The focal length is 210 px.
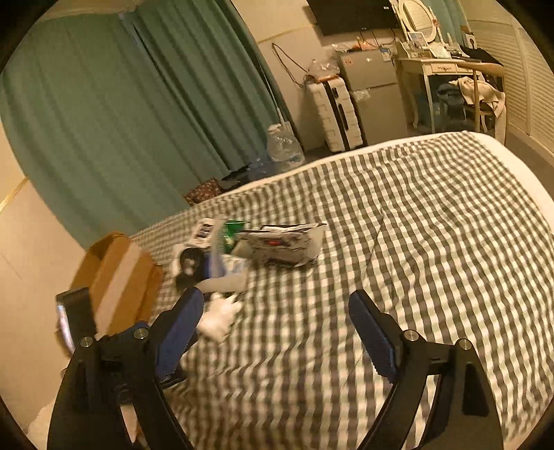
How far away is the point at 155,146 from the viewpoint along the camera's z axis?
4.305 ft

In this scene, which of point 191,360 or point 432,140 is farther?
point 432,140

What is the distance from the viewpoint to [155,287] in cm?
38.5

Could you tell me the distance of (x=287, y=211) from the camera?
0.384 metres

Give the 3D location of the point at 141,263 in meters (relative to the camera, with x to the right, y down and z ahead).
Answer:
(-0.272, 0.062, 0.364)

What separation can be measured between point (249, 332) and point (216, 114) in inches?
78.58

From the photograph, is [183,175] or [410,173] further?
[183,175]

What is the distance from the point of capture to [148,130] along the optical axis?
1250mm

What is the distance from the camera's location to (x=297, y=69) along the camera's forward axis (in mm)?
1375

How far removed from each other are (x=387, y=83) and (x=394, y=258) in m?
1.498

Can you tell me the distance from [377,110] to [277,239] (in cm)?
147.5

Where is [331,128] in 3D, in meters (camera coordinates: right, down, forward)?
(0.386, -0.748, 1.373)

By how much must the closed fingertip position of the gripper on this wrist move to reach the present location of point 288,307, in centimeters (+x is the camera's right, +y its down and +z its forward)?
(1.3, 5.9, 13.2)

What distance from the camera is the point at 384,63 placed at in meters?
0.978

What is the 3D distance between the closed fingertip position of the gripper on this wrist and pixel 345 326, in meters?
0.130

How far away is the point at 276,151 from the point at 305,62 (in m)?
0.851

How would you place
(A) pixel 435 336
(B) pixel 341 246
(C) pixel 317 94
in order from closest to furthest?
(A) pixel 435 336 → (B) pixel 341 246 → (C) pixel 317 94

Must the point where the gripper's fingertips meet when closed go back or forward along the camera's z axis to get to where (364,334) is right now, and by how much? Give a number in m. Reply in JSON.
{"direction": "back", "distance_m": 0.044}

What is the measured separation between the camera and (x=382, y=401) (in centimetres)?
13.7

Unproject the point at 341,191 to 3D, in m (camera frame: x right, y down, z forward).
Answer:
(0.107, -0.068, 0.342)

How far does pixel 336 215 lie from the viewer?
0.324 meters

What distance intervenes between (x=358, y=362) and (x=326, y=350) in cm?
3.8

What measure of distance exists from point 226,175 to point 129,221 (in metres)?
1.280

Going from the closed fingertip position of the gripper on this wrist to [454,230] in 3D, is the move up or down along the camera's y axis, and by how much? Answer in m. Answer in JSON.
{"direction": "up", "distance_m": 0.040}

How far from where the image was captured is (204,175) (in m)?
1.870

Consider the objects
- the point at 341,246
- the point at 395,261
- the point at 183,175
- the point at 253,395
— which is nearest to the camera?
the point at 253,395
